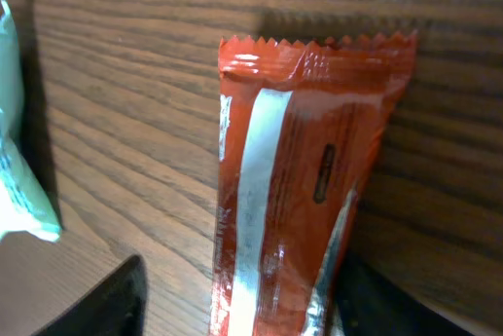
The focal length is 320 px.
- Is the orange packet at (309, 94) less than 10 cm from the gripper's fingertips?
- yes
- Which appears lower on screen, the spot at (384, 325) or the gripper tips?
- the spot at (384, 325)
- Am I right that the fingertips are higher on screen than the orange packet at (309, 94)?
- no
